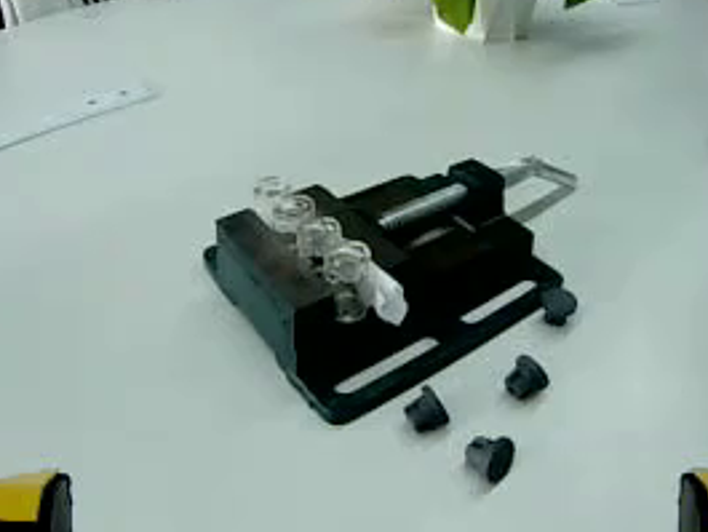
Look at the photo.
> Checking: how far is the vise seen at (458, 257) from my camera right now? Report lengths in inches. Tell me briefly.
That's 10.9 in.
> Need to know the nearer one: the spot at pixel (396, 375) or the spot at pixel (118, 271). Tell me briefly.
The spot at pixel (396, 375) sits closer.
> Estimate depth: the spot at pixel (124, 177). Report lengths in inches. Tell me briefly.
Estimated at 15.6 in.
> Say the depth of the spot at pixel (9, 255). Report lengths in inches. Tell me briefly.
Around 12.7 in.
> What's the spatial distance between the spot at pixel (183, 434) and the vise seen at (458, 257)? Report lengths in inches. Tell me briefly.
approx 6.1 in
